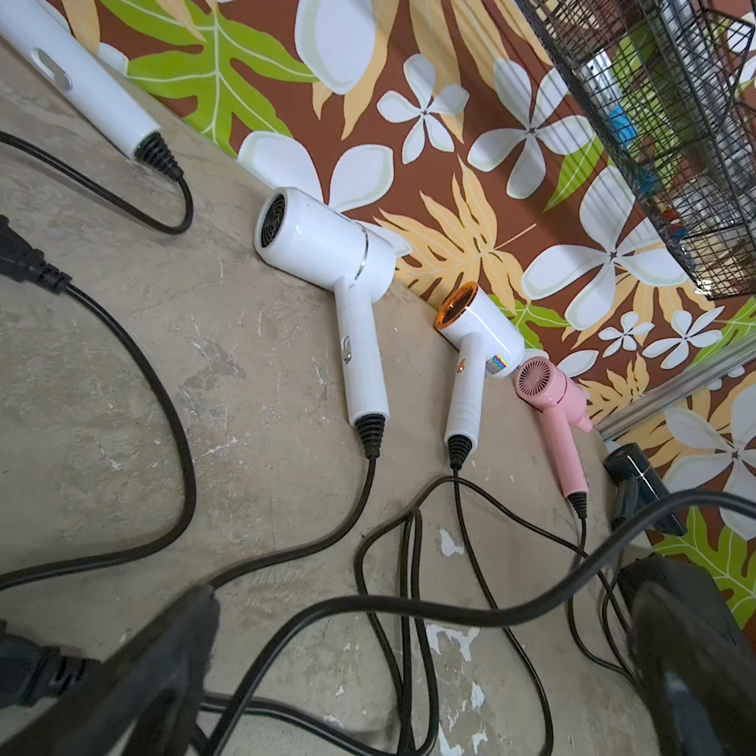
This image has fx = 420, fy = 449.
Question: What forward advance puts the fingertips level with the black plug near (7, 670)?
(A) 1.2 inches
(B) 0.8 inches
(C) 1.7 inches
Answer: (B)

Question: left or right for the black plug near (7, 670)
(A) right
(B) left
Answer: (B)

